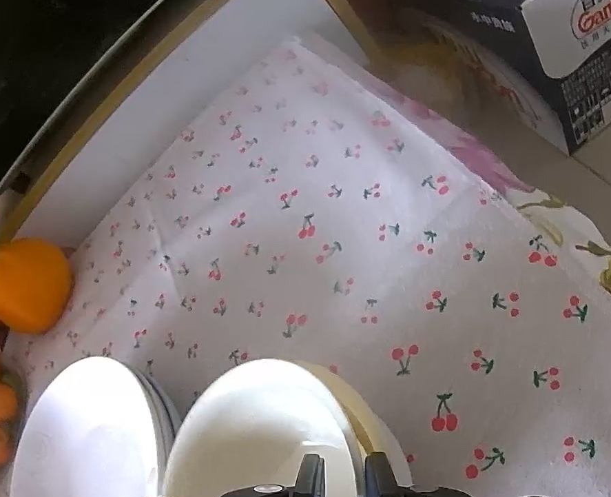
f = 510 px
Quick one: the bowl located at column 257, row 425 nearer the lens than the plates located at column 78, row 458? yes
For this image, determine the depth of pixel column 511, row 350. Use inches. 8.2 inches
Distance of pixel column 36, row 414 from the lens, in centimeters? 32.4 centimeters
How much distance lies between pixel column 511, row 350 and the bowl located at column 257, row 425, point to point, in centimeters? 11.4 centimeters
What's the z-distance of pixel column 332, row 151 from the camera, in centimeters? 34.9 centimeters
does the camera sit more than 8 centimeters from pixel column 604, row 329 yes
